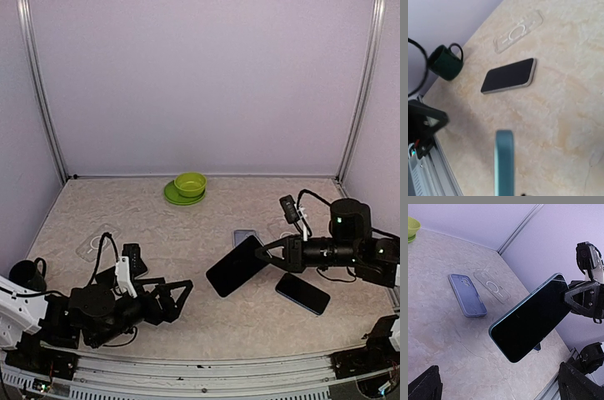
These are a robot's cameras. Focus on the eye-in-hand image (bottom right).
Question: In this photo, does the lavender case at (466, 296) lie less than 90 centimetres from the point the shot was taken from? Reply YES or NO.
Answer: YES

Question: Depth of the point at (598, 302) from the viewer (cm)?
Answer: Somewhere near 22.7 centimetres.

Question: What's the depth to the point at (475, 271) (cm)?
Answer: The point at (475, 271) sits about 52.0 centimetres away.

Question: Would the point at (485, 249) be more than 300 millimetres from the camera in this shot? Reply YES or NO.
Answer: YES

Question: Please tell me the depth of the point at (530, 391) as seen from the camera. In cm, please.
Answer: About 30.7 centimetres.

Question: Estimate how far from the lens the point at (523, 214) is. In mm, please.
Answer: 764 millimetres or so.

